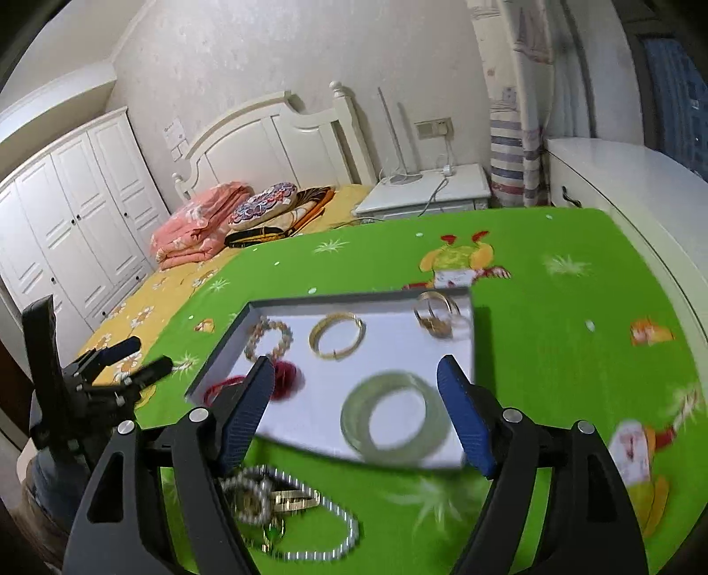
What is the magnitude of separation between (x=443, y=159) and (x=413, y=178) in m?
0.196

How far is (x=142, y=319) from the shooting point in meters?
1.036

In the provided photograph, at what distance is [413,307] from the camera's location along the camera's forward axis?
281mm

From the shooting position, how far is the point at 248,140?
1348 mm

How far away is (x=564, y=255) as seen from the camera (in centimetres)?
27.1

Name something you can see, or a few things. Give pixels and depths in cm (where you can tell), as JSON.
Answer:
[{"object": "jade bangle", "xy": [394, 418]}, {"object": "tray", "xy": [248, 316], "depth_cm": 36.1}, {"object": "pearl necklace", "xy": [310, 522]}]

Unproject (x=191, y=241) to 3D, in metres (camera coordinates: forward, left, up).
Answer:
(1.281, 0.897, 0.280)

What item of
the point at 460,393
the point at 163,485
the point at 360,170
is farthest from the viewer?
the point at 360,170

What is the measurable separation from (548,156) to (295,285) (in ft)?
2.473

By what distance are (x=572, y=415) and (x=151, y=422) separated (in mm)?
484

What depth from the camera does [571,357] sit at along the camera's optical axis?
0.582ft

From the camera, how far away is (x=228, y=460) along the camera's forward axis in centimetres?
6.0

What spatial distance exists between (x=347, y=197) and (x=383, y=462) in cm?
121.0

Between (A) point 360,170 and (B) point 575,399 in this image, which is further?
(A) point 360,170

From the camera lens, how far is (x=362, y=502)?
0.155 m

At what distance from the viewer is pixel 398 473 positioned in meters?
0.166

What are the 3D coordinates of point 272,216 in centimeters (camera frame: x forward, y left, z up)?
(114.3, 37.0, 33.6)

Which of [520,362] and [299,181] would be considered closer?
[520,362]
